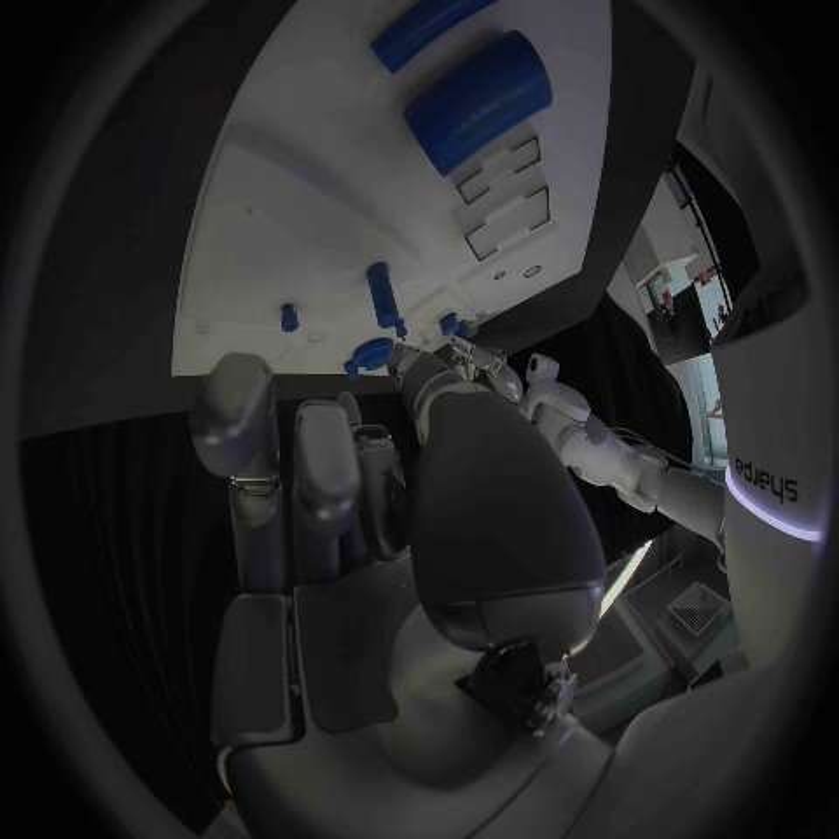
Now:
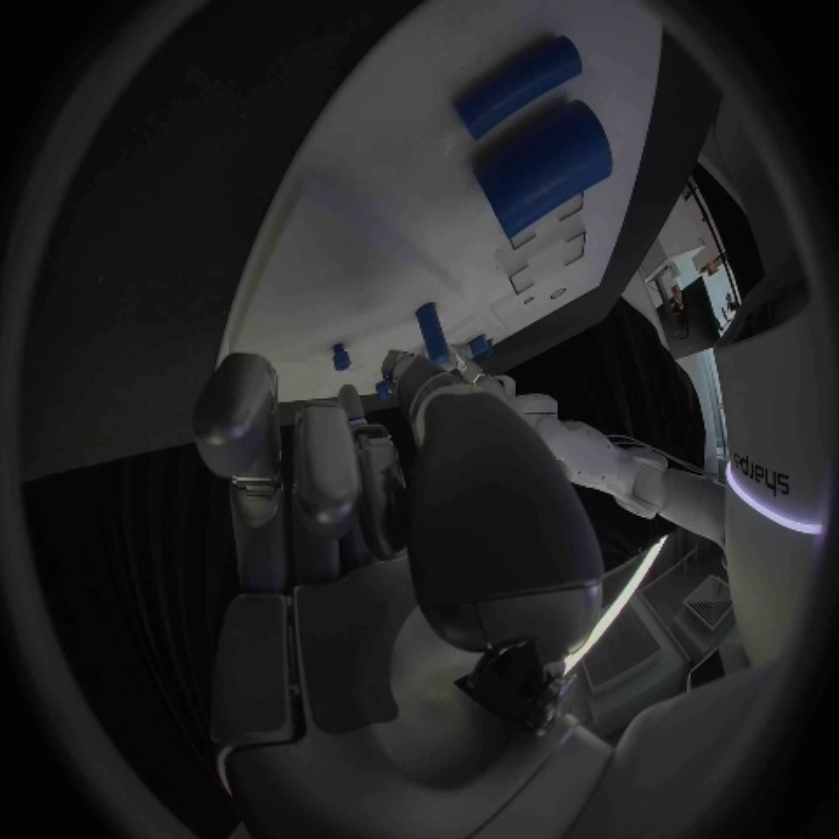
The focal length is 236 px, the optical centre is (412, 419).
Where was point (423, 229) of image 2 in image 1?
[363, 180]
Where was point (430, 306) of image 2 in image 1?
[381, 267]
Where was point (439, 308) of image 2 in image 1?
[391, 269]
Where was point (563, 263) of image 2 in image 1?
[528, 228]
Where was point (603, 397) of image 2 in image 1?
[590, 398]
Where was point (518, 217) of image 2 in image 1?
[450, 149]
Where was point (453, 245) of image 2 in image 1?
[401, 200]
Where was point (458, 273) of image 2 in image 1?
[413, 235]
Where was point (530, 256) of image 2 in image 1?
[487, 213]
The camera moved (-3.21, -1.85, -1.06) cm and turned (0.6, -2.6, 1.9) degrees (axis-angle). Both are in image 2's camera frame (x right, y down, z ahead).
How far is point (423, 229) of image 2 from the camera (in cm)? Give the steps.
In image 1: (363, 180)
Lens distortion: too large to triangulate
Depth by eye ≈ 11.7 cm
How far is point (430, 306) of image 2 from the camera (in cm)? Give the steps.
In image 1: (381, 267)
Lens distortion: too large to triangulate
Depth by eye ≈ 16.9 cm
